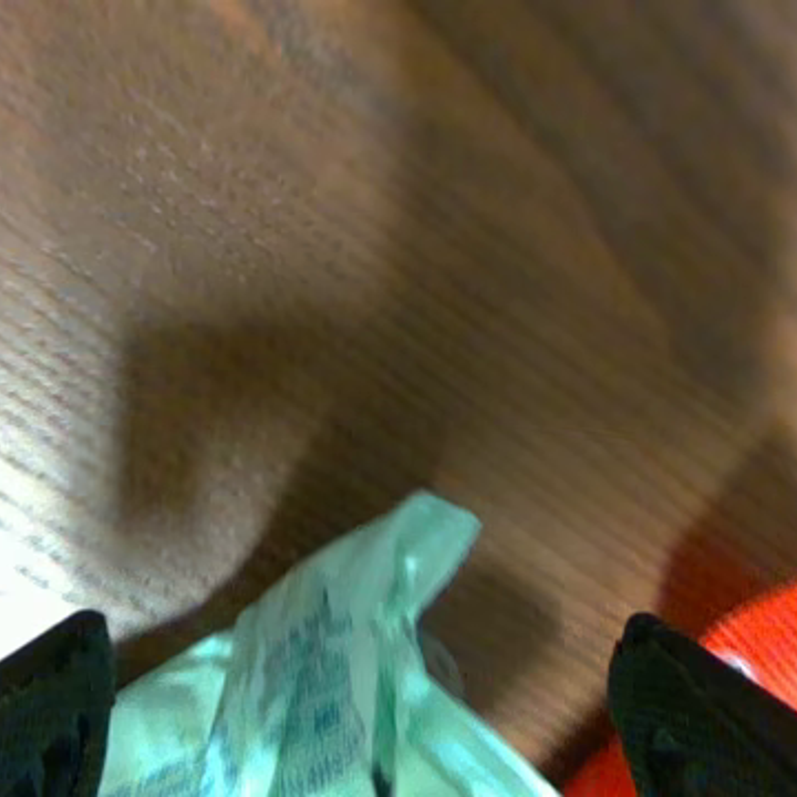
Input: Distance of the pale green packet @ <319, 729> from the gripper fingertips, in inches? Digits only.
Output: 0.7
